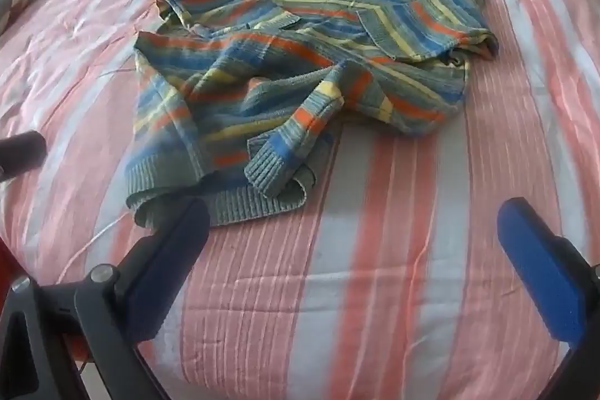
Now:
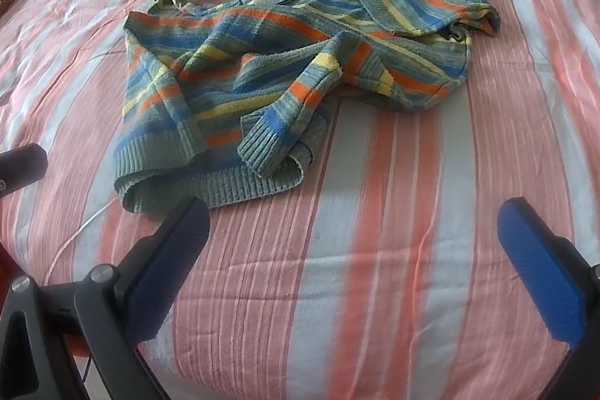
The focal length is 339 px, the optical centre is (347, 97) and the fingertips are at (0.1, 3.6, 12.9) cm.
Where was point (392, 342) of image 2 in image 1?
[387, 353]
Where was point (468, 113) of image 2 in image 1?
[464, 138]
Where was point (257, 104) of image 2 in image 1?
[264, 128]
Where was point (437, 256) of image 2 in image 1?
[431, 274]
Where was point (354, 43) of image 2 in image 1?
[356, 72]
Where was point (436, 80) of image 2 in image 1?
[434, 106]
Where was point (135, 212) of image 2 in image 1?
[146, 227]
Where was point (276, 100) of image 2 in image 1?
[281, 125]
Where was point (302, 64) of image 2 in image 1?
[306, 90]
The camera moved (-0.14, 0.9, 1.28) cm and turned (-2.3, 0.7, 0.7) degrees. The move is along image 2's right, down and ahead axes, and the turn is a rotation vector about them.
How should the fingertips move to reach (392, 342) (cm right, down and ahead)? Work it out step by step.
In image 1: (387, 353)
Lens distortion: too large to triangulate
Depth ~ 15.3 cm
Right of the camera ~ 2.5 cm
Down from the camera ~ 13.8 cm
Offset = (right, down, depth) - fingertips = (2.5, 13.8, 15.3) - (0.1, 3.6, 12.9) = (2.4, 10.2, 2.4) cm
Between the fingers? no
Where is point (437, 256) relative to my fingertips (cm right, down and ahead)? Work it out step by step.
In image 1: (431, 274)
Lens distortion: too large to triangulate
Depth ~ 18.3 cm
Right of the camera ~ 5.4 cm
Down from the camera ~ 9.6 cm
Offset = (right, down, depth) - fingertips = (5.4, 9.6, 18.3) - (0.1, 3.6, 12.9) = (5.3, 6.0, 5.4) cm
Between the fingers? no
